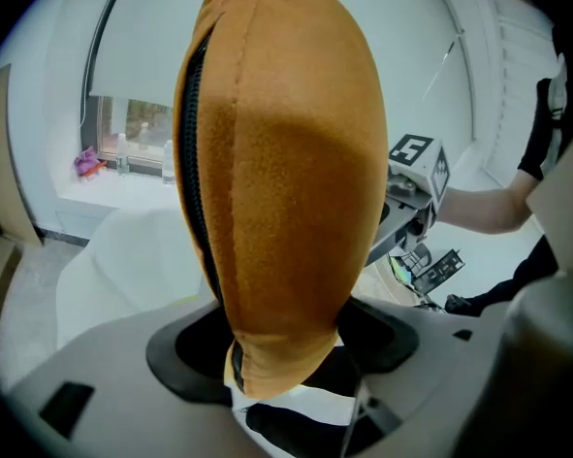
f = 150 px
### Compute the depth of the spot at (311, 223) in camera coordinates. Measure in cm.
7 cm

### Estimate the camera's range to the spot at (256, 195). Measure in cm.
6 cm

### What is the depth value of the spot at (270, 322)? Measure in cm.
8 cm

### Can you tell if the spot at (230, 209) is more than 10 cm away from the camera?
no

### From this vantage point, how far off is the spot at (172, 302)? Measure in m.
0.47 m

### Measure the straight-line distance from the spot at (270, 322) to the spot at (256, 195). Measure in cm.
8 cm

